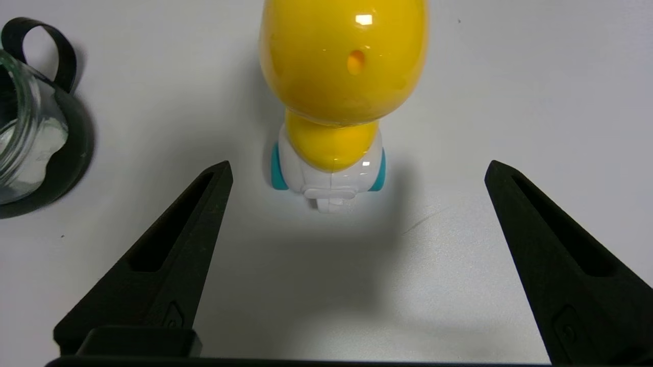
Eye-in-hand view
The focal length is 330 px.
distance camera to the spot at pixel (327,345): 6.2 in
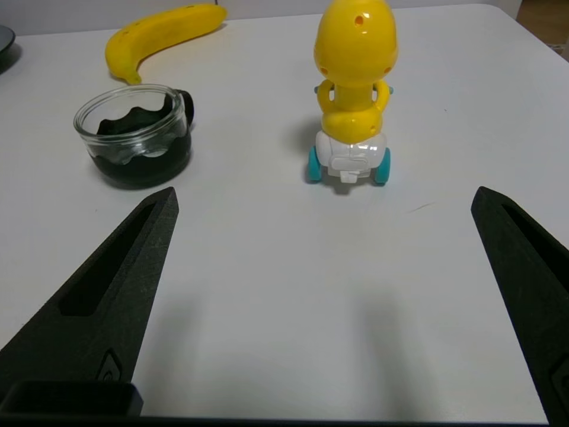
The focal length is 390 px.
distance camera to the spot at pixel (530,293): 3.6 in
